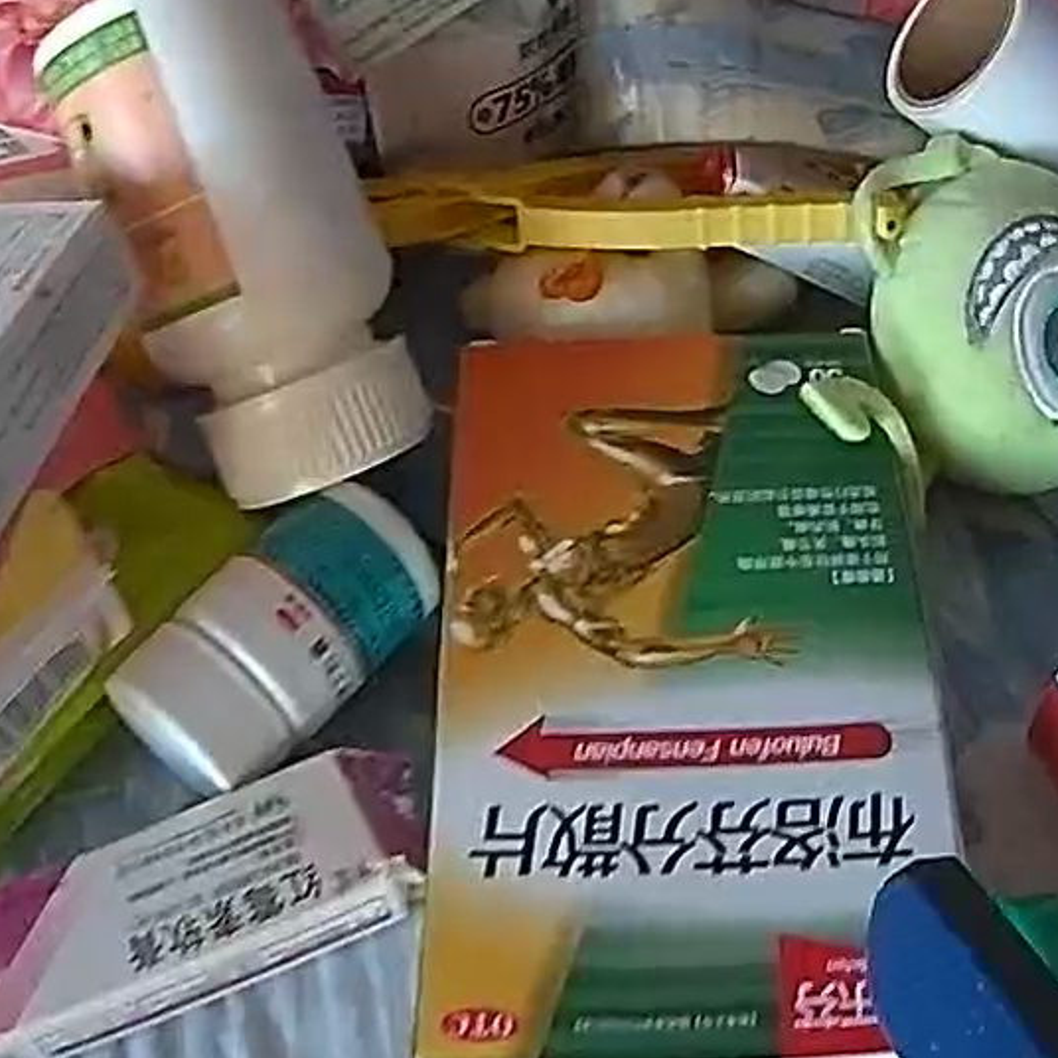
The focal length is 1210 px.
Does the white pill bottle at [235, 227] appear to the left or to the right of the large orange-and-green medicine box at [680, 701] in the frame?
A: right
B: left
=> B: left
The pink-and-white carton at [156, 948] is the destination. Which way should the green one-eyed plush be pushed: left or right?
A: right
B: left
=> B: left
To place the white pill bottle at [235, 227] at the pink-and-white carton at [156, 948], would a person move it down or up in the picture?
A: up
B: down
=> B: down
Based on the photo, is the small teal-capped bottle at [275, 642] too wide to grip with fingers that open to 2 centimetres?
A: Yes
B: No
=> A: Yes
If the large orange-and-green medicine box at [680, 701] were picked up and set down at the small teal-capped bottle at [275, 642], which way would it have moved across the image: left or right?
A: left
B: right
=> A: left
Going by the picture alone, is the large orange-and-green medicine box at [680, 701] up or down from the green one-eyed plush? Pick one.
A: down
B: up
=> A: down
Tell me whether the small teal-capped bottle at [275, 642] needs to go down or up in the image to reach the white pill bottle at [235, 227].
A: down
B: up
=> B: up
